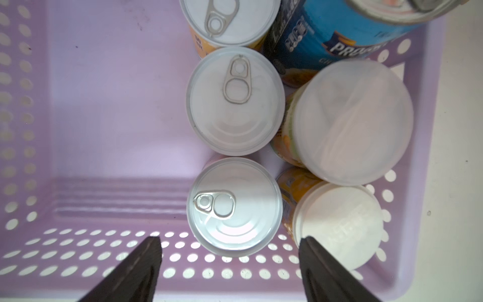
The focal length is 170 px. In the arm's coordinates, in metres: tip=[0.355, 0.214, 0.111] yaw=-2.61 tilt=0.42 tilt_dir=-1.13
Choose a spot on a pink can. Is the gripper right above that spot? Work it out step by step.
Pink can: at (234, 206)
Where the gripper would land: (232, 214)
Error right in the image ≈ 0.001 m
Error up in the image ≈ 0.006 m
Image right, in the arm's axes = (cos(yaw), sin(yaw)) = (cos(-2.61), sin(-2.61)) = (-0.862, -0.507)
Image up, in the arm's axes = (-sin(yaw), cos(yaw)) = (0.507, -0.862)
Move = error right × image right + error up × image up = 0.001 × (-0.862, -0.507) + 0.006 × (0.507, -0.862) = (0.002, -0.006) m
Goal = tip + move = (0.355, 0.214) + (0.002, -0.006) = (0.357, 0.208) m
Distance to move = √(0.002² + (-0.006)²) = 0.006 m
Lined up (within 0.02 m)? 0.006 < 0.02, so yes
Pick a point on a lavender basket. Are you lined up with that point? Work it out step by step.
Lavender basket: at (78, 263)
Where the gripper would land: (232, 214)
Error right in the image ≈ -0.120 m
Error up in the image ≈ -0.035 m
Image right, in the arm's axes = (cos(yaw), sin(yaw)) = (cos(-2.61), sin(-2.61)) = (-0.862, -0.507)
Image up, in the arm's axes = (-sin(yaw), cos(yaw)) = (0.507, -0.862)
Move = error right × image right + error up × image up = -0.120 × (-0.862, -0.507) + (-0.035) × (0.507, -0.862) = (0.086, 0.091) m
Goal = tip + move = (0.355, 0.214) + (0.086, 0.091) = (0.441, 0.305) m
Distance to move = √(0.086² + 0.091²) = 0.125 m
Lined up (within 0.02 m)? 0.125 ≥ 0.02, so no
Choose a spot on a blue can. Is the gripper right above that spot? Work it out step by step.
Blue can: at (339, 28)
Where the gripper would land: (232, 214)
Error right in the image ≈ 0.058 m
Error up in the image ≈ 0.113 m
Image right, in the arm's axes = (cos(yaw), sin(yaw)) = (cos(-2.61), sin(-2.61)) = (-0.862, -0.507)
Image up, in the arm's axes = (-sin(yaw), cos(yaw)) = (0.507, -0.862)
Move = error right × image right + error up × image up = 0.058 × (-0.862, -0.507) + 0.113 × (0.507, -0.862) = (0.007, -0.127) m
Goal = tip + move = (0.355, 0.214) + (0.007, -0.127) = (0.362, 0.087) m
Distance to move = √(0.007² + (-0.127)²) = 0.127 m
Lined up (within 0.02 m)? 0.127 ≥ 0.02, so no
